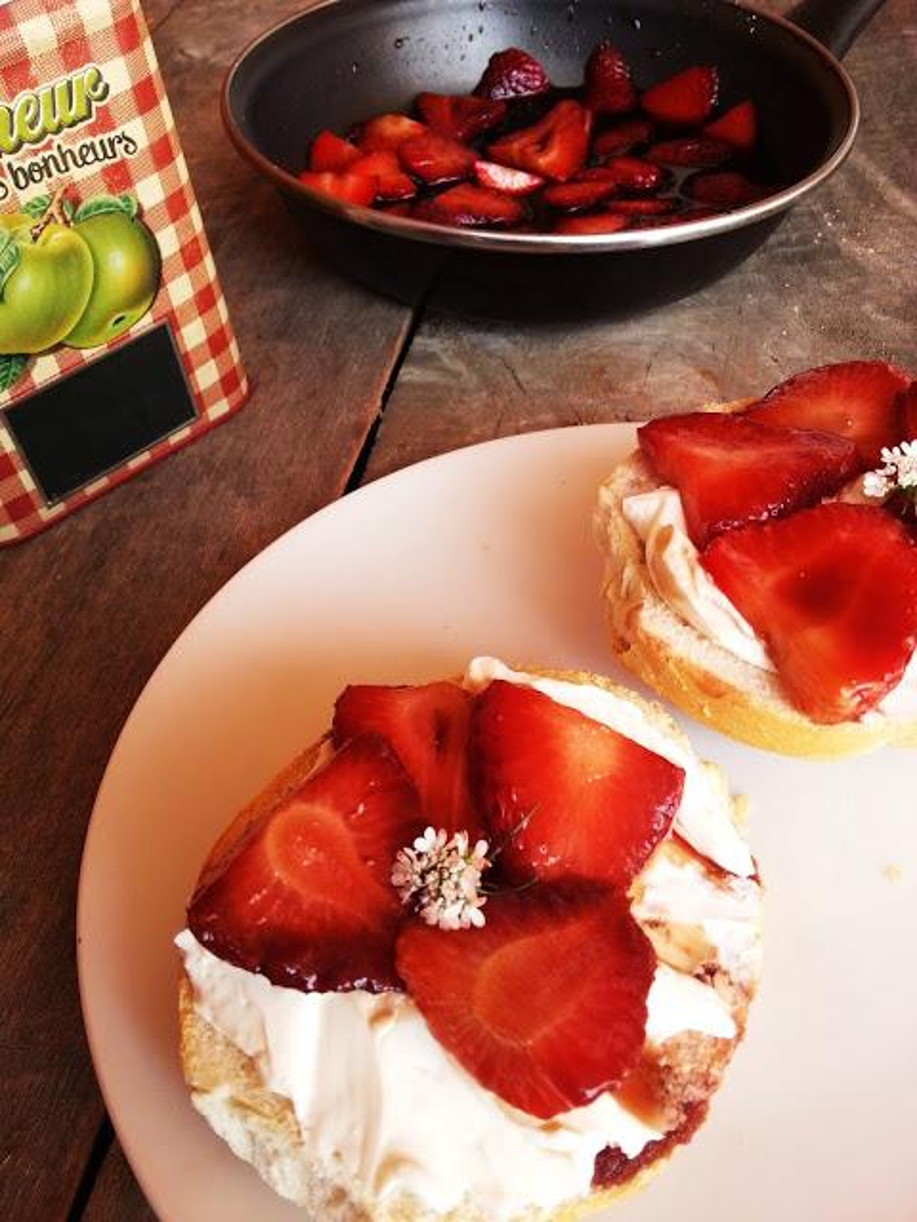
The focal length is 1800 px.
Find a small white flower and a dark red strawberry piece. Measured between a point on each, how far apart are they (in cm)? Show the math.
Small white flower: pixel (442, 879), depth ≈ 27.7 cm
Dark red strawberry piece: pixel (537, 993), depth ≈ 27.0 cm
Difference across the image ≈ 2.2 cm
Depth difference = 27.7 − 27.0 = 0.7 cm
Straight-line distance = √(difference across the image² + depth difference²) = √(2.2² + 0.7²) = 2.3 cm
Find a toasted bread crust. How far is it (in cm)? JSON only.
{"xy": [277, 1119], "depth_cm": 27.8}
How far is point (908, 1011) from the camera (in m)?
0.315
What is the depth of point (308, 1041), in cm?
27.8
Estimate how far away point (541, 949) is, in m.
0.274
